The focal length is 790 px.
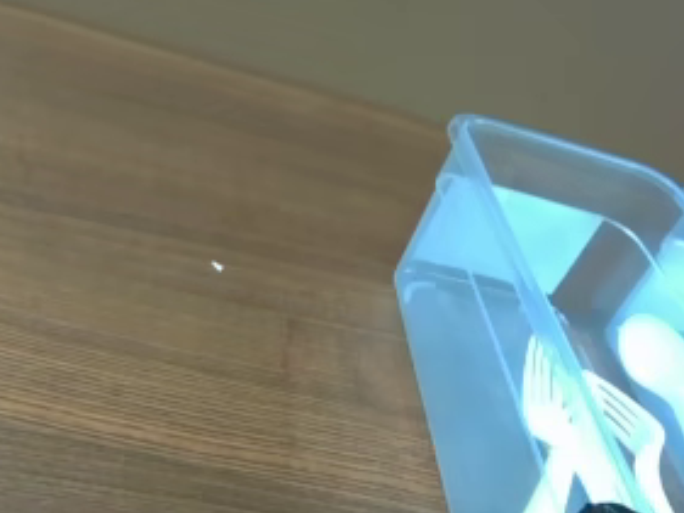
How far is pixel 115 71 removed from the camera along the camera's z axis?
0.534 m

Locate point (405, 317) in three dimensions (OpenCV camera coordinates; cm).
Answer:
(3.1, 3.2, 42.5)

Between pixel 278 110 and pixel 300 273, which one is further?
pixel 278 110

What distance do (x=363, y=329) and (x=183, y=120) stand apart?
0.659 ft

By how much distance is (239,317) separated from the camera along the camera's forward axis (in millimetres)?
381

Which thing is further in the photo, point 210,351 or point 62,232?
point 62,232

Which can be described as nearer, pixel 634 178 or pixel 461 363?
pixel 461 363

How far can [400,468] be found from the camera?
1.134 ft

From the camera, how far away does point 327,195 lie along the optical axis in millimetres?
508

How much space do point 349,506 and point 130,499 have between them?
89mm

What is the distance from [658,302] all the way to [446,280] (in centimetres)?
14.3

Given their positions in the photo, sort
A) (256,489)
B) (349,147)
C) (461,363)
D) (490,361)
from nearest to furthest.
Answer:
(256,489), (490,361), (461,363), (349,147)

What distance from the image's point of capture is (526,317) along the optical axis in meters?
0.303

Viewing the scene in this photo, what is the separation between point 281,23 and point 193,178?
0.626 ft

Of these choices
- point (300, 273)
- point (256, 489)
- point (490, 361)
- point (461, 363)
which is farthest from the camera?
point (300, 273)

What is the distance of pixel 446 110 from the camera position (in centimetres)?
66.0

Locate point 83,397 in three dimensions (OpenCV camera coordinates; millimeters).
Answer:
(-103, 56, 303)

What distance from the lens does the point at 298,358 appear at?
14.74 inches

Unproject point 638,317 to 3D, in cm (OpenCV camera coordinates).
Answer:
(16.2, 3.4, 47.5)

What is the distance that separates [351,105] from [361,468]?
0.364 meters

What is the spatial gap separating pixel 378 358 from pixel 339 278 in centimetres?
6.1

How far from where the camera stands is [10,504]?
25.4cm

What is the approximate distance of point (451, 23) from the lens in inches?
24.18
